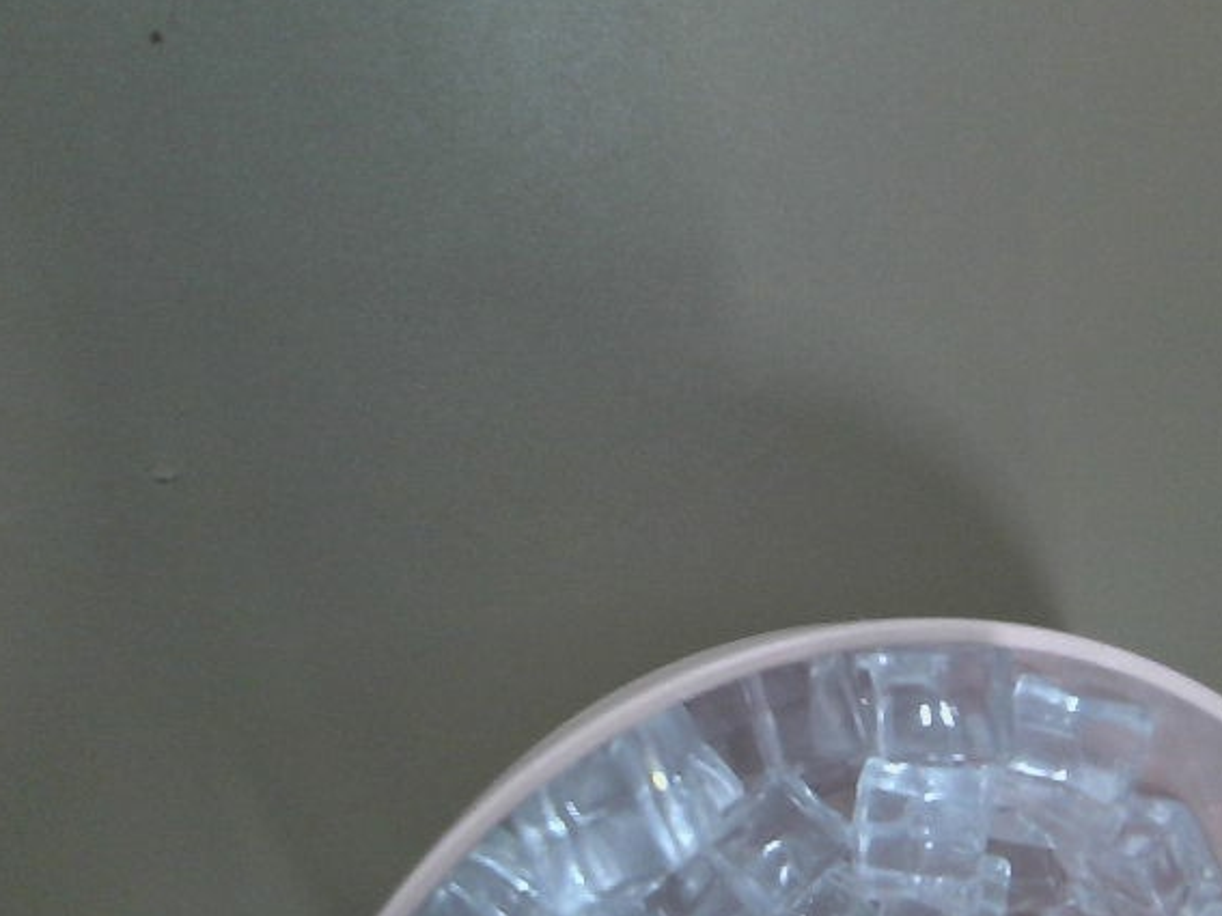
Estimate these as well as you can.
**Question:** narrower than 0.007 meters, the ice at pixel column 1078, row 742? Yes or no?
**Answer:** No

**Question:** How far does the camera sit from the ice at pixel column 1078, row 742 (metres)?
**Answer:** 0.199 meters

